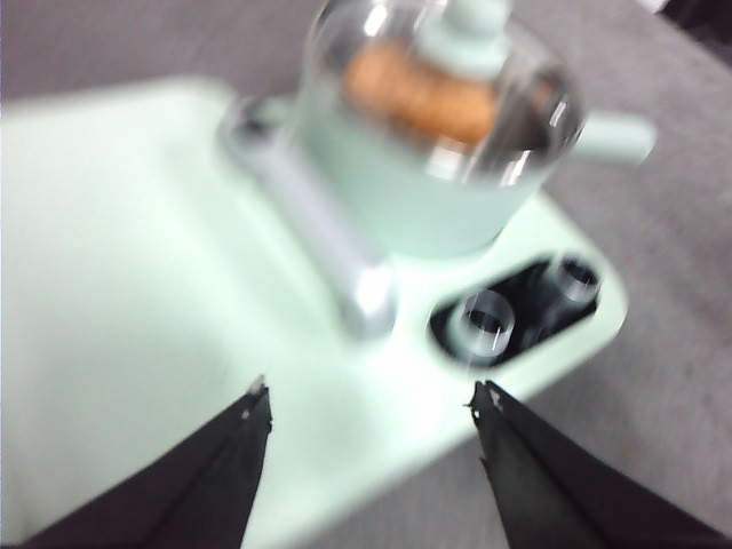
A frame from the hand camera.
distance camera to the spot at column 193, row 305 (millimetres):
233
pot (x, y):
column 423, row 184
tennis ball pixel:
no tennis ball in this image
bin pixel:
not in frame
